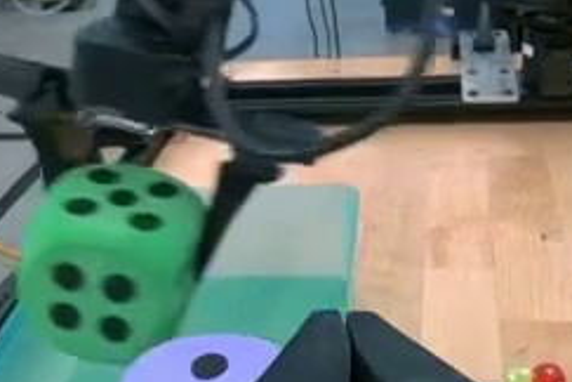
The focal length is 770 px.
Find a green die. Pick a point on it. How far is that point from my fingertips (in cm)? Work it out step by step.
Where the fingertips would meet: at (342, 337), depth ≈ 11.0 cm
Green die: at (114, 258), depth ≈ 36.8 cm
Forward = object depth - fingertip depth = 36.8 - 11.0 = 25.8 cm
Right of the fingertips ≈ -8.6 cm
Down from the fingertips ≈ 0.7 cm
Distance = sqrt(forward^2 + right^2 + down^2) = sqrt(25.8^2 + (-8.6)^2 + 0.7^2) = 27.2 cm
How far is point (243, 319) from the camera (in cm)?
49.5
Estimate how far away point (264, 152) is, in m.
0.380
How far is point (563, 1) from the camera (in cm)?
64.7
